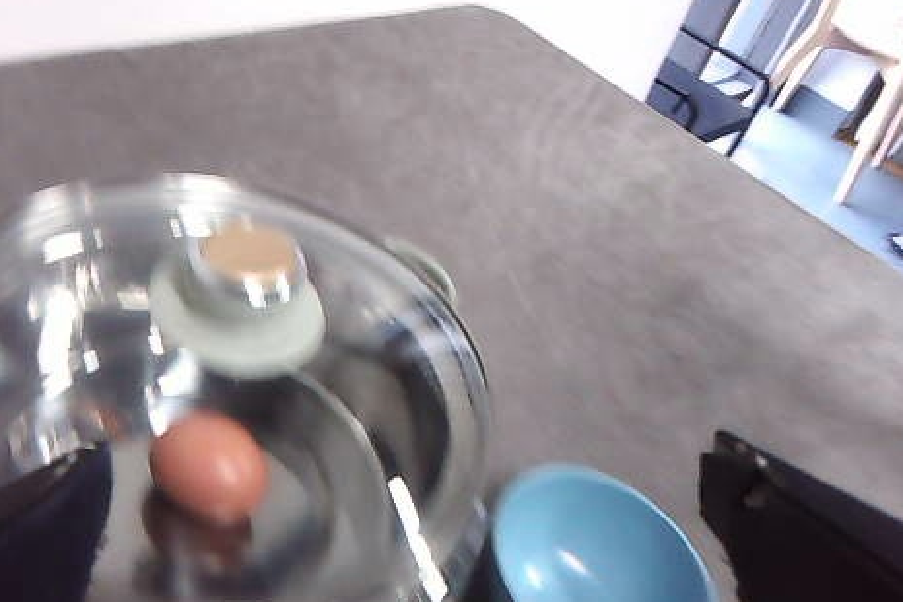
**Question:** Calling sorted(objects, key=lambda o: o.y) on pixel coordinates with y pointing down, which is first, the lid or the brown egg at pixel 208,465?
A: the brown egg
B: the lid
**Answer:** B

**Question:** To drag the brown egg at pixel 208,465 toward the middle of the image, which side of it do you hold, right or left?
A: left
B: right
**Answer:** B

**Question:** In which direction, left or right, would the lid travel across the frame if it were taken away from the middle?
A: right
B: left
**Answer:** B

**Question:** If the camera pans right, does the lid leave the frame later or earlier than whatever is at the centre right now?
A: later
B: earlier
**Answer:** B

